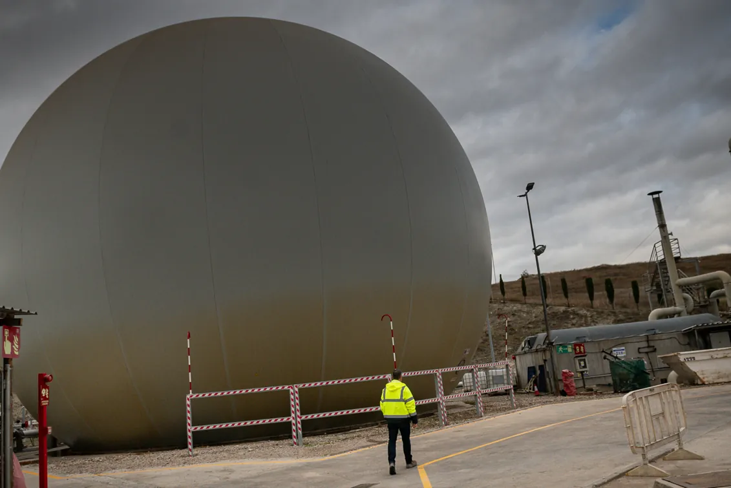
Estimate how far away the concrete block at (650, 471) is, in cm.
535.9
